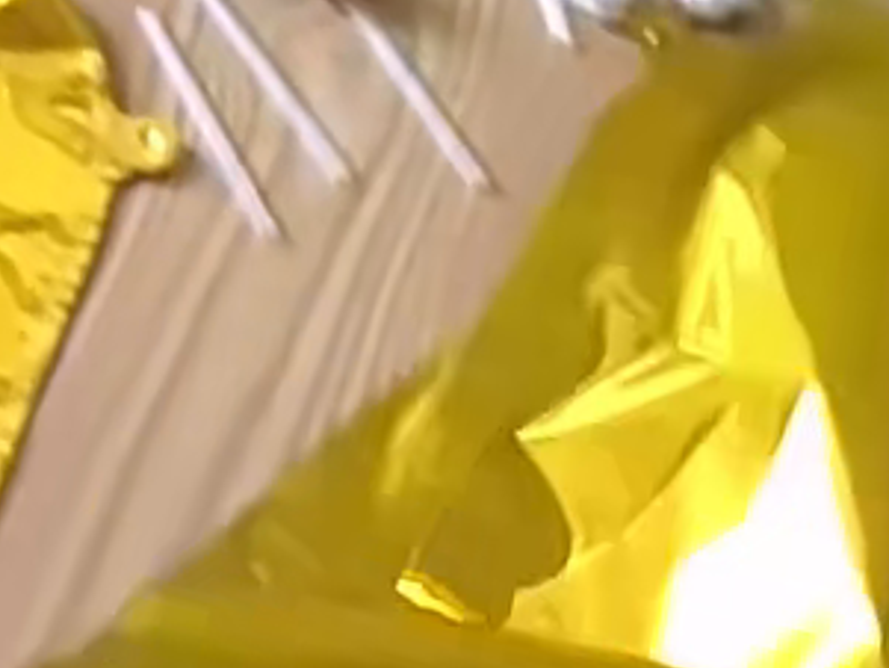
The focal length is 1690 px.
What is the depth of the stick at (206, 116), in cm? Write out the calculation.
Edges: (136, 9), (271, 242)
Real size ≈ 7.2 cm
Size in the image = √((271 − 136)² + (242 − 9)²) = 269 px
Distance from the camera = focal length × real size / size in the image = 1690 × 7.2 / 269 = 45.2 cm
